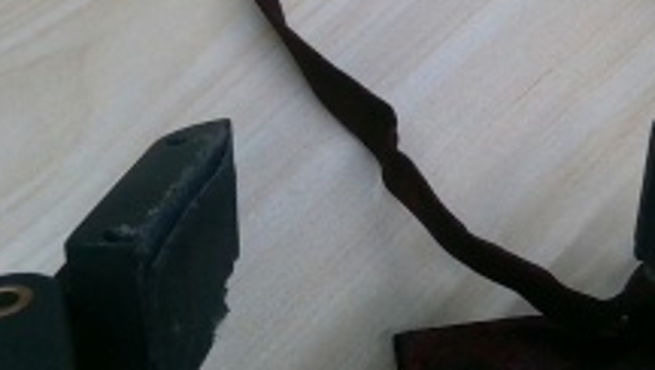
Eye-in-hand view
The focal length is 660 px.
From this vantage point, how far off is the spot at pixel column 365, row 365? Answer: Approximately 14 centimeters.
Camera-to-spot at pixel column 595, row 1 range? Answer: It's roughly 17 centimeters from the lens.
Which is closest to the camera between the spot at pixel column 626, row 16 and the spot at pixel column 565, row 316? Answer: It's the spot at pixel column 565, row 316.
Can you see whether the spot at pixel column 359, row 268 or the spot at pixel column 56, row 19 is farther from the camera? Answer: The spot at pixel column 56, row 19 is the more distant one.
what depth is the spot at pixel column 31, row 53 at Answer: It's about 17 centimeters away.
